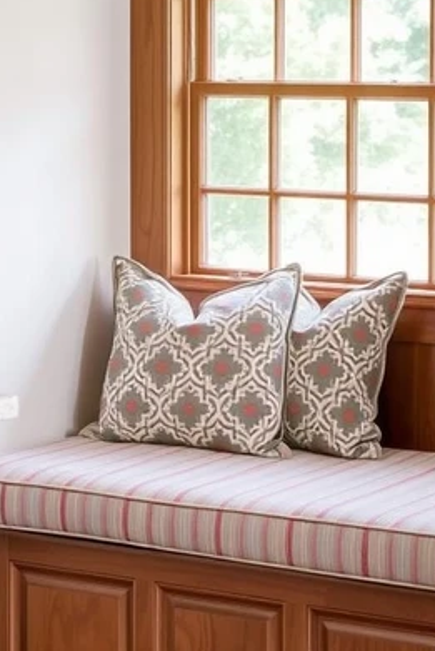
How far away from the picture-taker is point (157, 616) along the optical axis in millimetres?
4319

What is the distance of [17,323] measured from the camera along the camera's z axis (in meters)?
4.76

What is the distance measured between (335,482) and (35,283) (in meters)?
0.96

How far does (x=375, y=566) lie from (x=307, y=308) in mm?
956

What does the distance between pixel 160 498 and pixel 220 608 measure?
0.87 ft

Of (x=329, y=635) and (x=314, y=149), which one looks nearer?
(x=329, y=635)

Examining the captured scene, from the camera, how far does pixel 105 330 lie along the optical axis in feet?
16.7

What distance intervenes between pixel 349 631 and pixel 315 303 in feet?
3.27

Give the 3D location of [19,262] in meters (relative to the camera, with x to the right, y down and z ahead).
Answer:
(-0.48, -0.15, 4.76)

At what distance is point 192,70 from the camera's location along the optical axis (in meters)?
5.13

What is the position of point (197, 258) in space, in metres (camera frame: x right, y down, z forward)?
(-0.05, -0.17, 5.17)

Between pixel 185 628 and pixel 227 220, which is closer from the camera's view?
pixel 185 628

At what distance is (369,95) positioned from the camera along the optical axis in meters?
4.86

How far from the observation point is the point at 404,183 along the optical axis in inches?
191

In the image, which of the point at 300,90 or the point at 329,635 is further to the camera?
the point at 300,90

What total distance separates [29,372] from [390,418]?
2.89 feet

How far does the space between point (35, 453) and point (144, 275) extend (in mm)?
556

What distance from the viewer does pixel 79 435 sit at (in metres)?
4.96

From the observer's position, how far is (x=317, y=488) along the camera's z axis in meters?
4.25

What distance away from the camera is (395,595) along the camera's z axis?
401 centimetres

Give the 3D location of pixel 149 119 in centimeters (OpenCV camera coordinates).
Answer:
(-18, -53, 508)
